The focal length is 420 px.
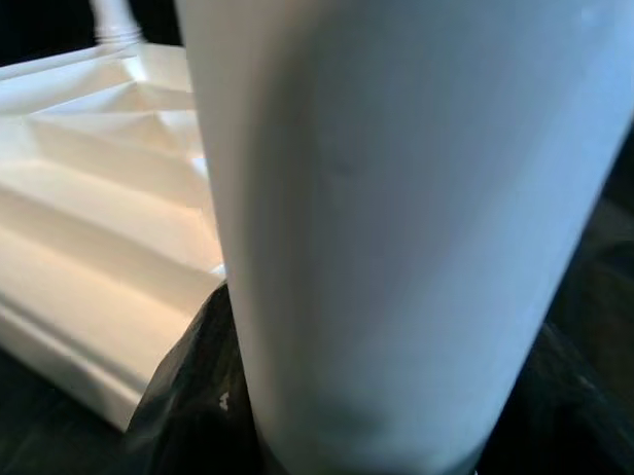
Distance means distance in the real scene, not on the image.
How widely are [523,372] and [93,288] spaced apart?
15.7cm

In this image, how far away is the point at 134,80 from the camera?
351 millimetres

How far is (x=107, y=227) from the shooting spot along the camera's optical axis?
0.191 meters

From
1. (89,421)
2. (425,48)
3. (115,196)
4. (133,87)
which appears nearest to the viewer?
(425,48)

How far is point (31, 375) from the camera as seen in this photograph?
0.161 metres

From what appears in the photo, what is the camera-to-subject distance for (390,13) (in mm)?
37

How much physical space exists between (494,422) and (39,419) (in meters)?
0.157

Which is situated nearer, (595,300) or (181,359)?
(181,359)

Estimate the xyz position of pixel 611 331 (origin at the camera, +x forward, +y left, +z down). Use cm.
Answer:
(14.9, -10.7, 3.4)

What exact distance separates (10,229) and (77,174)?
48 mm

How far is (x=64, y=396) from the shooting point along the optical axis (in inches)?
6.10

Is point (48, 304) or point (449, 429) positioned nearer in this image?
point (449, 429)

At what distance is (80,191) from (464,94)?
0.224 metres

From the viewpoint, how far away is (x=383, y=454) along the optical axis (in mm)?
55

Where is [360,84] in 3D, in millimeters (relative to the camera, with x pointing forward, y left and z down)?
(40, -4, -15)

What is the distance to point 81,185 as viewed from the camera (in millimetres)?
220

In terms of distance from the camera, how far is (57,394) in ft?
0.511

